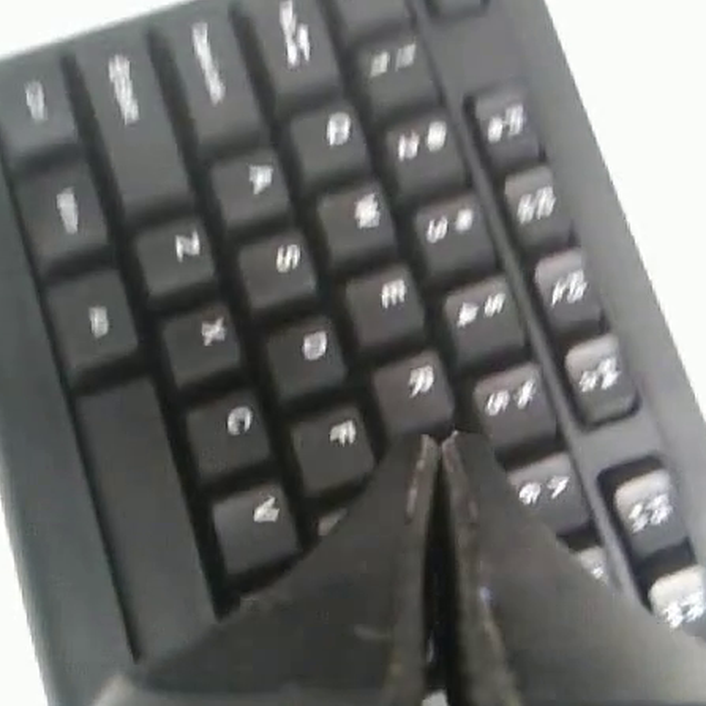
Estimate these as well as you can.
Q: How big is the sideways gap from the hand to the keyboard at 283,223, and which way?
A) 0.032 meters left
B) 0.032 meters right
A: A
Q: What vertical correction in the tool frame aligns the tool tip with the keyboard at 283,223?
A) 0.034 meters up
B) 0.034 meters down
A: A
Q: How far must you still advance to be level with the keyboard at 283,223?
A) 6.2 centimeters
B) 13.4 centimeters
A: A
